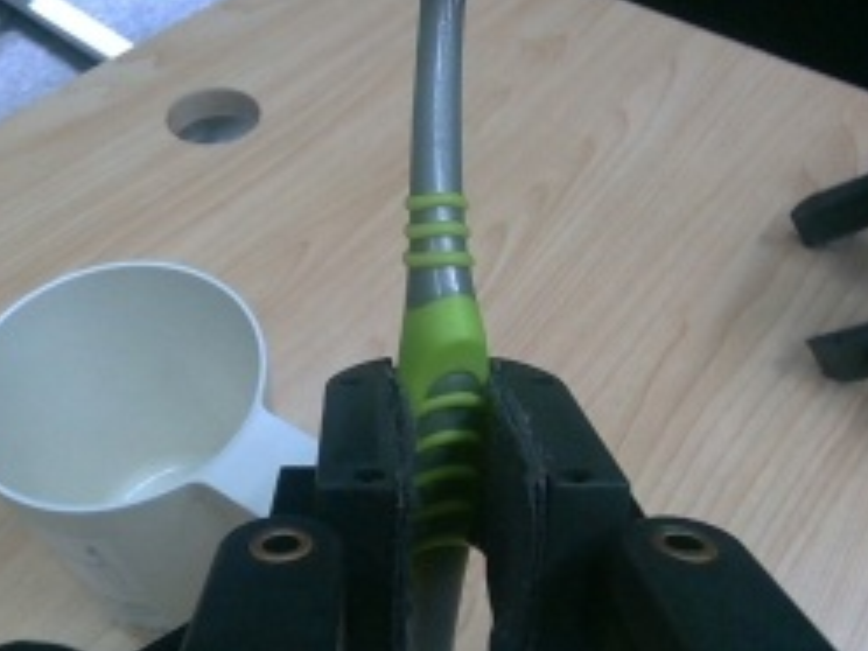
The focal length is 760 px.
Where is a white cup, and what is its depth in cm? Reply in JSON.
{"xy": [103, 404], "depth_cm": 23.1}
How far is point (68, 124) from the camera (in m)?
0.398
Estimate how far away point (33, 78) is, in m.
1.390
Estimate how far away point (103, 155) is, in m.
0.383
